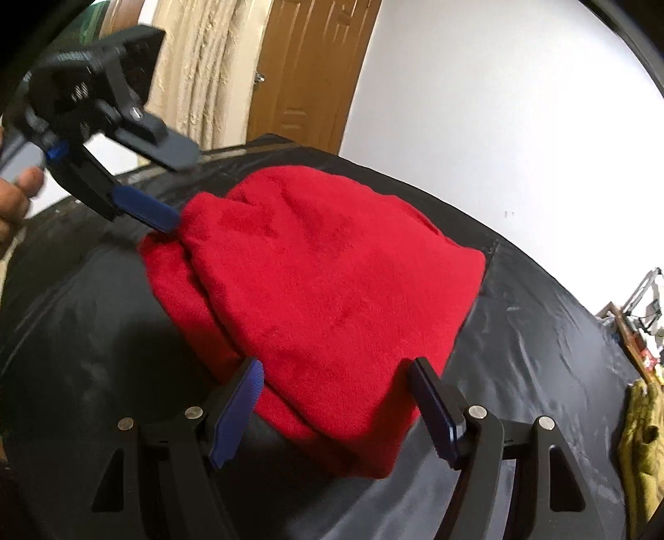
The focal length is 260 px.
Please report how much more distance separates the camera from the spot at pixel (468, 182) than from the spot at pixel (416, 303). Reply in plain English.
Approximately 110.2 cm.
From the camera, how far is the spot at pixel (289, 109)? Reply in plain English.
It's 118.8 cm away.
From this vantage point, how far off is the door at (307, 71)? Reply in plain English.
It's 106.1 cm away.
